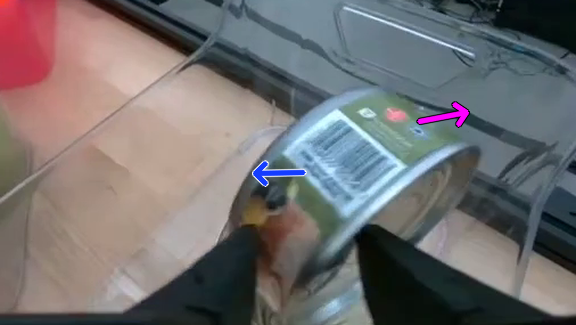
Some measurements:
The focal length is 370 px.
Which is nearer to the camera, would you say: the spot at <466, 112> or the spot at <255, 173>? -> the spot at <255, 173>
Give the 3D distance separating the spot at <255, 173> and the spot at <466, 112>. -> 15.1 cm
